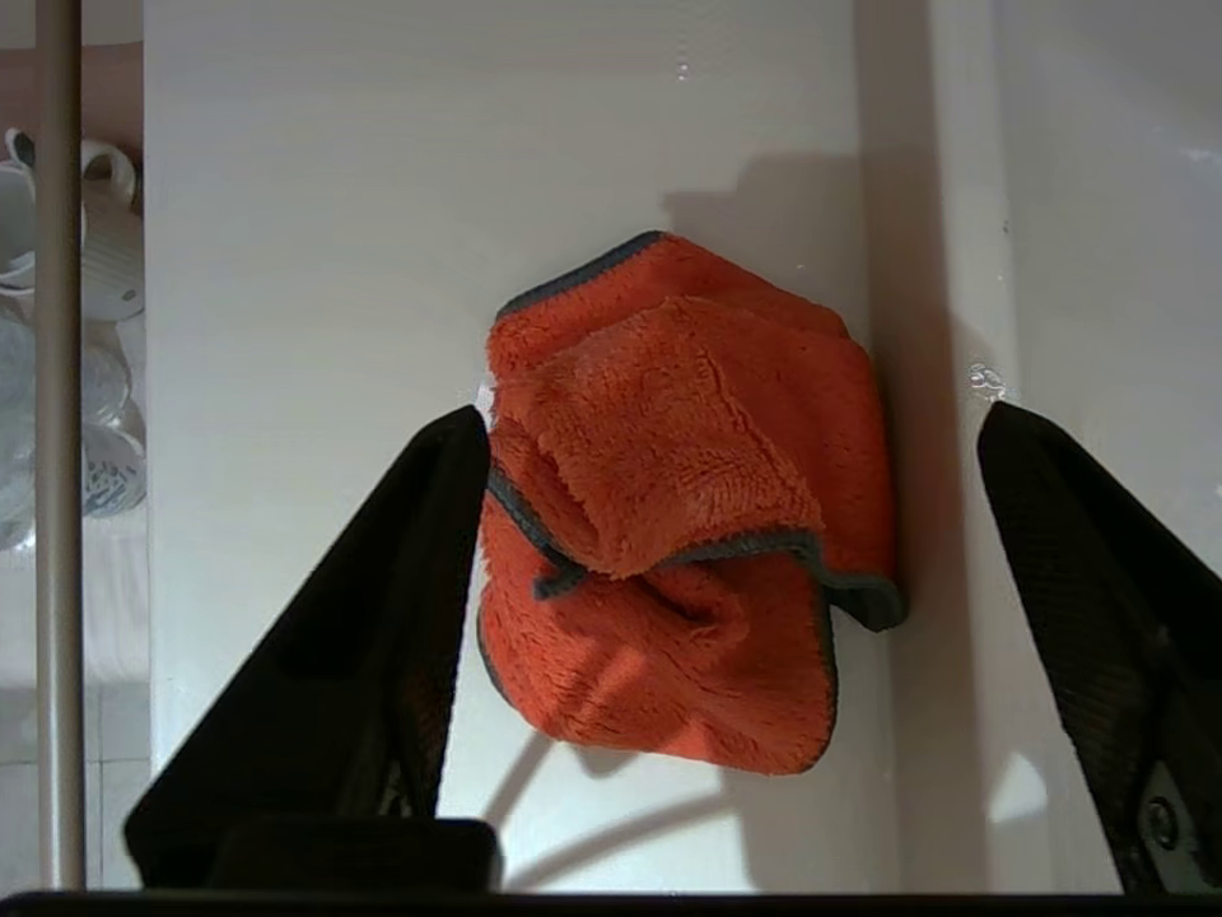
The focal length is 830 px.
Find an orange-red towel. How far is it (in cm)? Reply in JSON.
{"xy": [690, 498], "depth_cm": 16.7}
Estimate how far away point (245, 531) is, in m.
0.24
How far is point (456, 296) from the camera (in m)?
0.24
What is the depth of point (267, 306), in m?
0.24
